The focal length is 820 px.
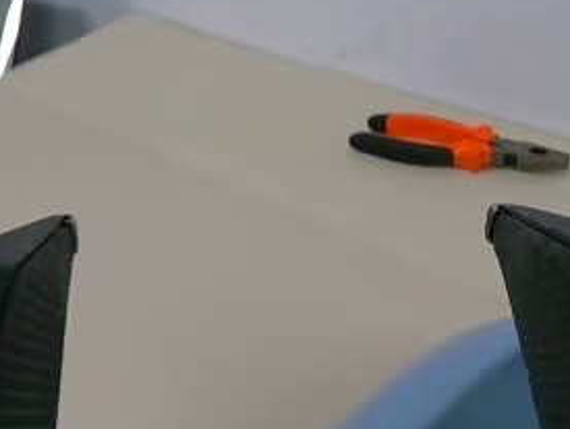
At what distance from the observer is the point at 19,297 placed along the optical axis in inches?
2.98

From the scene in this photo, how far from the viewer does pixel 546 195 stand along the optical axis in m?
0.57

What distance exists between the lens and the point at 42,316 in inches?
3.29

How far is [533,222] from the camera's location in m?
0.10

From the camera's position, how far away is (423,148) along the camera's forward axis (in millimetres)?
605

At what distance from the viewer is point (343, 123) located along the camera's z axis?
2.173ft

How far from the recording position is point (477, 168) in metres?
0.60

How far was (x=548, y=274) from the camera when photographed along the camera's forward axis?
9.4cm
